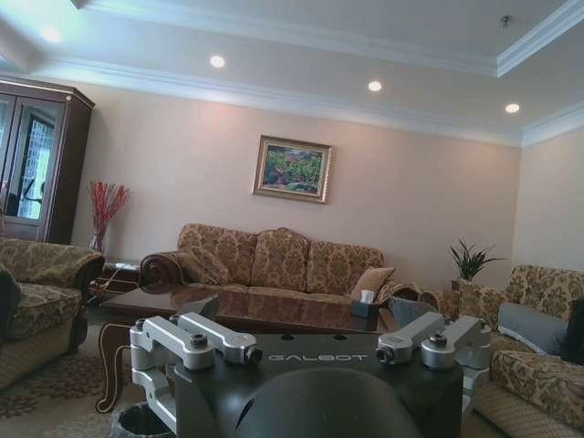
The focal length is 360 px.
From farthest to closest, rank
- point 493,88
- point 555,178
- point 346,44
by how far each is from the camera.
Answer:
1. point 555,178
2. point 493,88
3. point 346,44

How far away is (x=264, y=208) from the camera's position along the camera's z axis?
3864 mm

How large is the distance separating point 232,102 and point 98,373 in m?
2.904

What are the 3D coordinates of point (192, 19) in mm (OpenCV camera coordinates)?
(-765, -1639, 2883)

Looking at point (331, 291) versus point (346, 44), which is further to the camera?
point (331, 291)

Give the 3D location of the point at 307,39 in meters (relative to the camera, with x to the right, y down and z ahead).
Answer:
(0.171, -1.501, 2.939)

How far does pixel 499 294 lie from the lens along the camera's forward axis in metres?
2.553

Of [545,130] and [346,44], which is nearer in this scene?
[346,44]

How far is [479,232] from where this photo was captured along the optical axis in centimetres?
400.9

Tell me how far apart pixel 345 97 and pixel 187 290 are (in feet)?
8.893

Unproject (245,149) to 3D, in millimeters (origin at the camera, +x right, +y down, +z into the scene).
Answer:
(-448, -782, 3883)

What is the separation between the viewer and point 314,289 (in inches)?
136.99

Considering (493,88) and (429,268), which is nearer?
(493,88)

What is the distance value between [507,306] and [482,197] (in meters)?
1.976

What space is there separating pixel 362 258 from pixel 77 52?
11.746 feet

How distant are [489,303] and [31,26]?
452.1 centimetres

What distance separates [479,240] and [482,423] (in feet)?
7.961

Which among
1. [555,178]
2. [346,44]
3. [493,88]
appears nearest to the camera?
[346,44]

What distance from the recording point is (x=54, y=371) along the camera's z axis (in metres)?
2.004

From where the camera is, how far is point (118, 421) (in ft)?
3.637

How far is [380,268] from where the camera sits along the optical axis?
3276 millimetres

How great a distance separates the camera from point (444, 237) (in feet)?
13.041

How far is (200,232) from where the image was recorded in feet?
11.517
